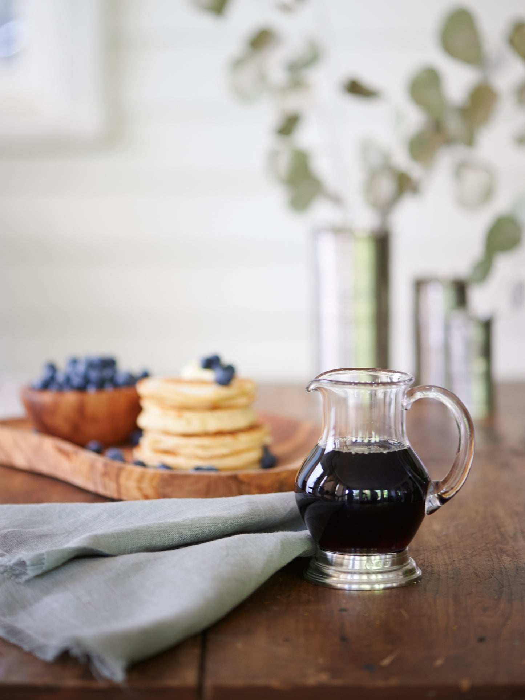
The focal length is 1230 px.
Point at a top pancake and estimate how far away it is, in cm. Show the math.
Position in the image: (196, 392)
Edges: (137, 389), (253, 395)
Size in the image = sqrt((253 - 137)^2 + (395 - 389)^2) = 116 px
True size: about 8.4 cm
Distance from the camera = focal length * true size / size in the image = 1230 * 8.4 / 116 = 89.1 cm
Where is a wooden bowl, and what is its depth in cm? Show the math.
Position in the image: (84, 414)
Edges: (25, 409), (136, 417)
Size in the image = sqrt((136 - 25)^2 + (417 - 409)^2) = 111 px
True size: about 8.9 cm
Distance from the camera = focal length * true size / size in the image = 1230 * 8.9 / 111 = 98.6 cm
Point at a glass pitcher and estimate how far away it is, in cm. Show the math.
Position in the image: (371, 478)
Edges: (356, 589), (388, 371)
Size in the image = sqrt((388 - 356)^2 + (589 - 371)^2) = 220 px
True size: about 12.5 cm
Distance from the camera = focal length * true size / size in the image = 1230 * 12.5 / 220 = 69.9 cm
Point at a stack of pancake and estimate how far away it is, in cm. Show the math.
Position in the image: (200, 424)
Edges: (139, 416), (267, 434)
Size in the image = sqrt((267 - 139)^2 + (434 - 416)^2) = 129 px
True size: about 9.3 cm
Distance from the camera = focal length * true size / size in the image = 1230 * 9.3 / 129 = 88.7 cm
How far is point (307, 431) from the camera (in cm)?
100.0
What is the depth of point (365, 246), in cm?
121.7
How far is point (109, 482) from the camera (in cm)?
85.5
